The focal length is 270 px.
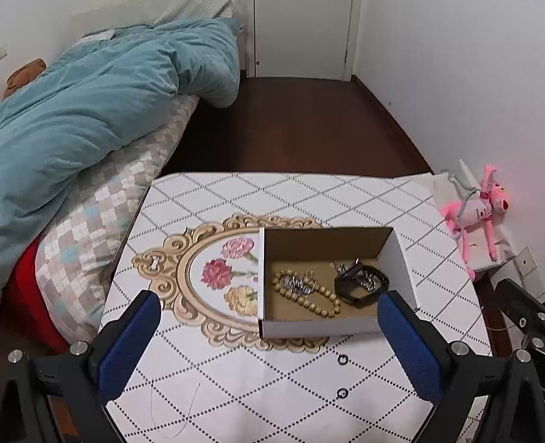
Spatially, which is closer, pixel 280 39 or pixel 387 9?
pixel 387 9

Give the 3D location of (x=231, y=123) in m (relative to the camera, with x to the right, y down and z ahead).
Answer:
(-0.246, -0.594, 1.515)

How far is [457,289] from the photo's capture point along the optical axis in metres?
0.34

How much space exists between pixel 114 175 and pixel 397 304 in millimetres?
531

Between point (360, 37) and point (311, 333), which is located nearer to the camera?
point (311, 333)

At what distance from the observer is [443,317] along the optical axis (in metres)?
0.31

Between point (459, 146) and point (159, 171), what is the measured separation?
1132mm

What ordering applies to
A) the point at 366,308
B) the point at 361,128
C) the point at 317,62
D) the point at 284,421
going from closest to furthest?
1. the point at 284,421
2. the point at 366,308
3. the point at 361,128
4. the point at 317,62

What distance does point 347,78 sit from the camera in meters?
2.10

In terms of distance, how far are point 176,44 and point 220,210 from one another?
1.854 feet

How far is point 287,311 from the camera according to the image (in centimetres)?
32.4

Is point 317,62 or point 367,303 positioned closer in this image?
point 367,303

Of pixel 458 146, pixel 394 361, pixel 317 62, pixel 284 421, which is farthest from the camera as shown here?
pixel 317 62

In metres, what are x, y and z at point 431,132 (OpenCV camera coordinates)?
(0.803, -0.441, 1.102)

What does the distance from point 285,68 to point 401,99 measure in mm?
1129

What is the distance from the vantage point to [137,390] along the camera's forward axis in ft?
0.79

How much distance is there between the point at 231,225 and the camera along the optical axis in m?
0.42

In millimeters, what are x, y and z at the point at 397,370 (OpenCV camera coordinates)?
(159, 189, 269)

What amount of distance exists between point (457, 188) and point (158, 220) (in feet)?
3.28

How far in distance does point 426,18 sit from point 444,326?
1.41 meters

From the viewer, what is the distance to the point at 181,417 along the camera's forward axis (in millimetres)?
227

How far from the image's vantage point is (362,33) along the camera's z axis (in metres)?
1.68

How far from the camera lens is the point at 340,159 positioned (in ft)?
4.30
